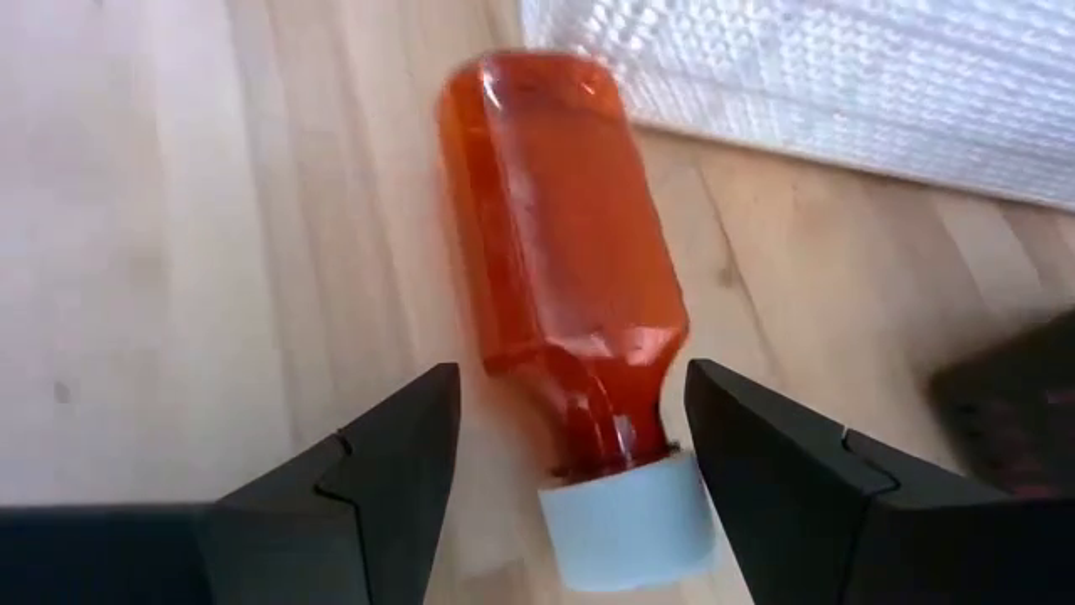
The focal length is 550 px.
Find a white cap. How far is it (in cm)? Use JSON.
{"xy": [629, 520], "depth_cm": 9.1}
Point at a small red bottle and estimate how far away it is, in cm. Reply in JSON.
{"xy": [576, 296], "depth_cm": 9.7}
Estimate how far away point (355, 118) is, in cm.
13.3
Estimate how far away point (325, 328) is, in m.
0.12
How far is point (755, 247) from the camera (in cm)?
15.1
